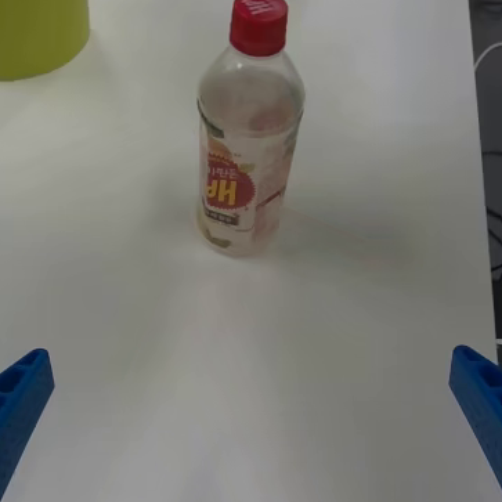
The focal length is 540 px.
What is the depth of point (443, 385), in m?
0.392
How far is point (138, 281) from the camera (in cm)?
42.1
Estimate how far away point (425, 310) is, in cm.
42.7
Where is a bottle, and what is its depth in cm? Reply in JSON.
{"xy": [251, 109], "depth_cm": 31.8}
